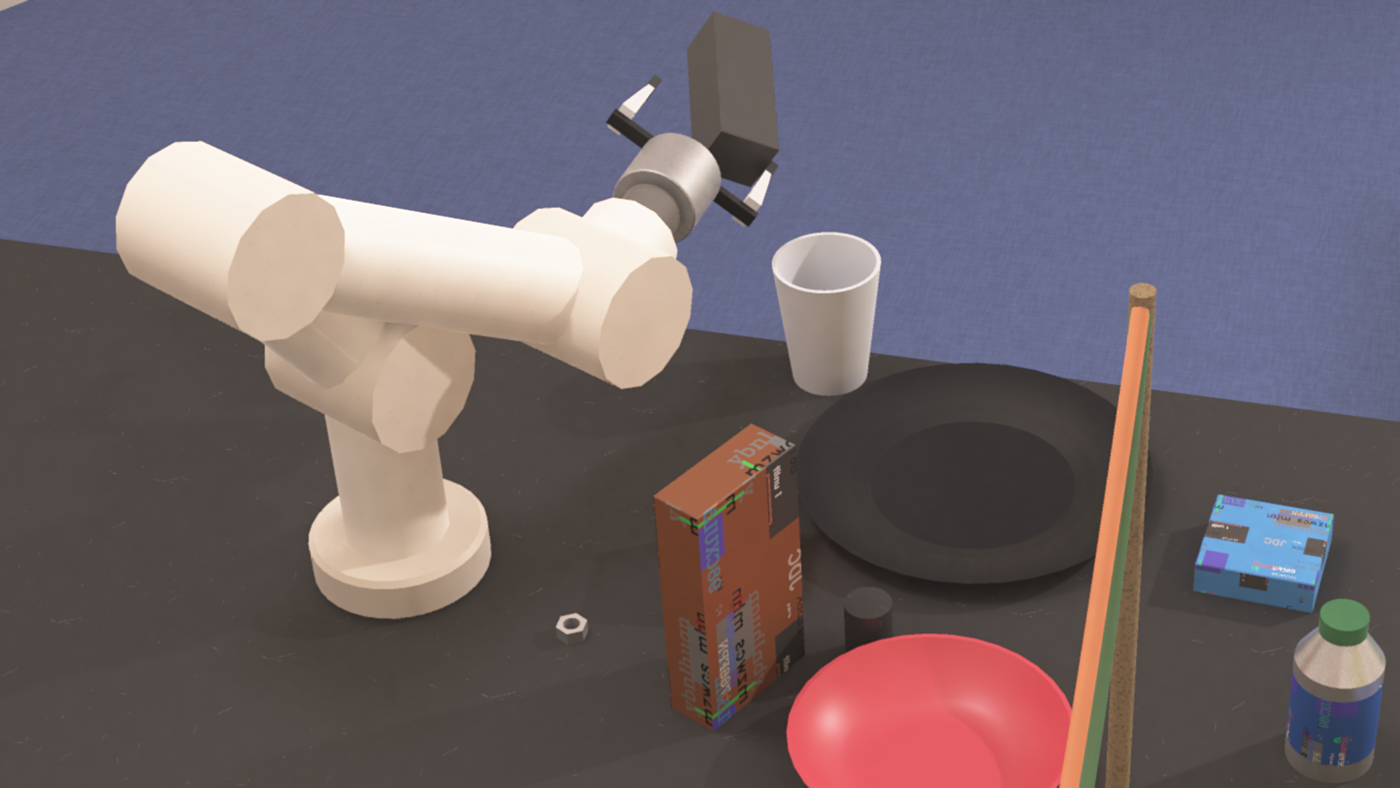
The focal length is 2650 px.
Along the camera's viewing axis, the cup near (827, 309) is 7 feet out.
The estimated distance from the box near (730, 575) to the cup near (827, 309) is 1 foot.
Relative to the camera, the nut near (576, 628) sits at a depth of 6 feet.
A string stretched from the spot at pixel (1070, 712) to the nut near (576, 628) would measure 1 foot.
